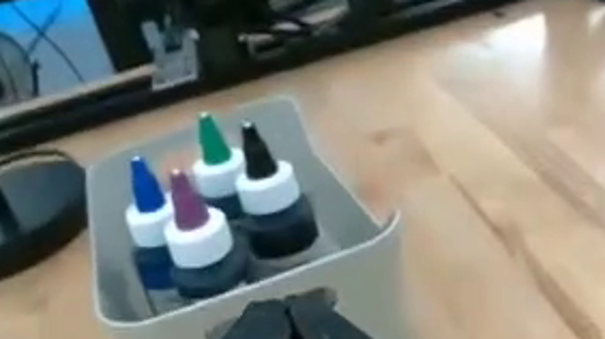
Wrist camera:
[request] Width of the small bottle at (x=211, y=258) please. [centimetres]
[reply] Roughly 2.7 centimetres.
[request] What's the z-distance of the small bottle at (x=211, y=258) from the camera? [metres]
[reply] Approximately 0.298 metres.
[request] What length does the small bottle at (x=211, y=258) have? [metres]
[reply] It's about 0.056 metres long.
